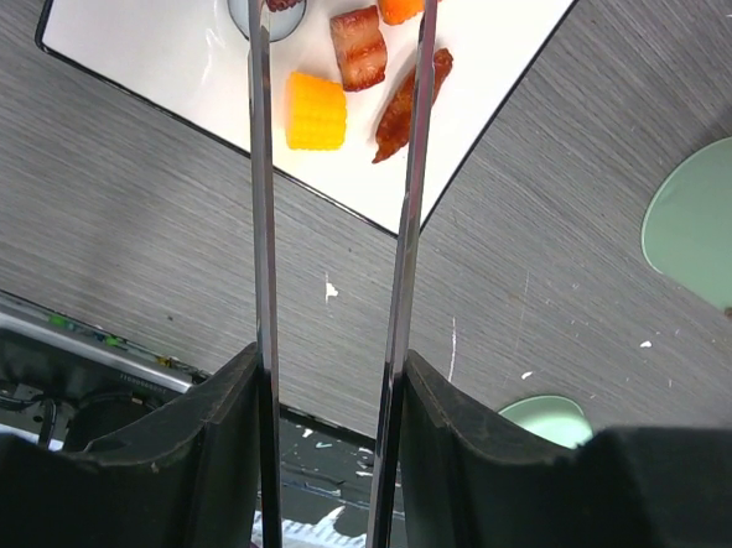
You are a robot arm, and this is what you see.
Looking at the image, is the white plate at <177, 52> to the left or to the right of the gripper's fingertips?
Left
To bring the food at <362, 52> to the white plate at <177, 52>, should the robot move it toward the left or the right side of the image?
Left
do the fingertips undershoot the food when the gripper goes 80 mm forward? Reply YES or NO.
YES
